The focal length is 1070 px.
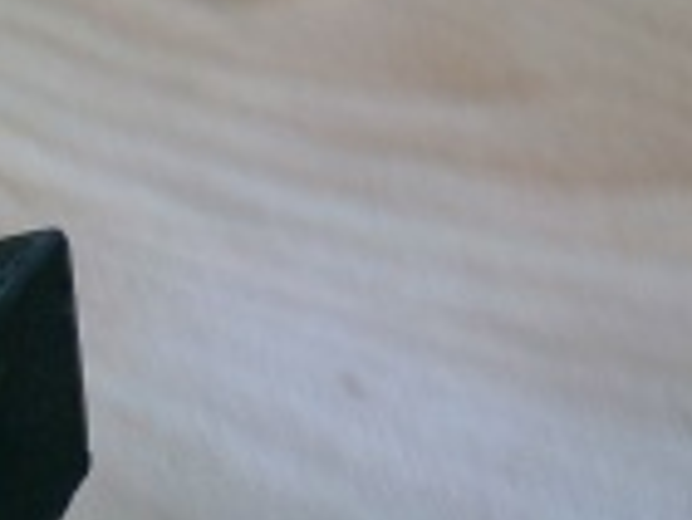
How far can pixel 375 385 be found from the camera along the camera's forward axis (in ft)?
0.50

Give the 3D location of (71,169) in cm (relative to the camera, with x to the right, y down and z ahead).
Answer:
(-4.5, -1.5, 17.7)

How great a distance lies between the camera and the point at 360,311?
16.0 cm

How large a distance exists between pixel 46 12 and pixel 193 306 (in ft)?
0.24

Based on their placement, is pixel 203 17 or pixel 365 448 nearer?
pixel 365 448

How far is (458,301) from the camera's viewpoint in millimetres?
161

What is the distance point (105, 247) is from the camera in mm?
168

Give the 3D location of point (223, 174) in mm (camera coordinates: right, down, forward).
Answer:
(-20, -14, 176)

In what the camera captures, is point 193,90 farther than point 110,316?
Yes

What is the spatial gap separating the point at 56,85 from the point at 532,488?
107mm

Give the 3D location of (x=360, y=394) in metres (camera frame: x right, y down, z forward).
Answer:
(0.002, 0.019, 0.152)

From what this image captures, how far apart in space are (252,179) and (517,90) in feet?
0.16

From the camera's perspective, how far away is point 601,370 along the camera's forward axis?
0.15m

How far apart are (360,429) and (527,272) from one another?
37 mm

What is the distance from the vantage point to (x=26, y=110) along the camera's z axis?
0.607ft

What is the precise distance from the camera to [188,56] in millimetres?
192

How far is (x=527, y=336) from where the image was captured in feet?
0.52

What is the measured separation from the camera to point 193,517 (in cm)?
14.2

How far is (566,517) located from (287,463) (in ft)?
0.13

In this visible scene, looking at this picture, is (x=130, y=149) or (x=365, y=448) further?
(x=130, y=149)
